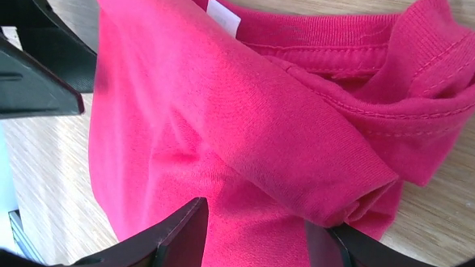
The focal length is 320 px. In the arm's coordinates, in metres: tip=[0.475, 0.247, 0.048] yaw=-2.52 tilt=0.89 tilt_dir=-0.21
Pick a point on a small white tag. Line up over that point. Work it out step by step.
Small white tag: pixel (227, 19)
Spot straight below the gripper: (254, 205)
Offset right in the image ≈ -0.030 m
Offset up in the image ≈ 0.085 m
Image right, in the arm's axes = (cos(yaw), sin(yaw)) = (cos(-2.52), sin(-2.52)) = (-0.813, -0.582)
Image up, in the arm's axes = (-sin(yaw), cos(yaw)) = (0.582, -0.813)
Move = offset right × image right + offset up × image up = -0.030 × (-0.813, -0.582) + 0.085 × (0.582, -0.813) = (0.074, -0.052) m
New position = tip + move = (0.475, 0.247) + (0.074, -0.052) = (0.549, 0.195) m
Distance to move = √(0.074² + (-0.052)²) = 0.090 m
Lined up to begin with (within 0.02 m)? 0.090 ≥ 0.02, so no
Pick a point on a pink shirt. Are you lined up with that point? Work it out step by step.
Pink shirt: pixel (299, 119)
Spot straight below the gripper: (254, 205)
Offset right in the image ≈ 0.031 m
Offset up in the image ≈ 0.044 m
Image right, in the arm's axes = (cos(yaw), sin(yaw)) = (cos(-2.52), sin(-2.52)) = (-0.813, -0.582)
Image up, in the arm's axes = (-sin(yaw), cos(yaw)) = (0.582, -0.813)
Move = offset right × image right + offset up × image up = 0.031 × (-0.813, -0.582) + 0.044 × (0.582, -0.813) = (0.000, -0.054) m
New position = tip + move = (0.475, 0.247) + (0.000, -0.054) = (0.475, 0.193) m
Distance to move = √(0.000² + (-0.054)²) = 0.054 m
Lined up (within 0.02 m)? 0.054 ≥ 0.02, so no
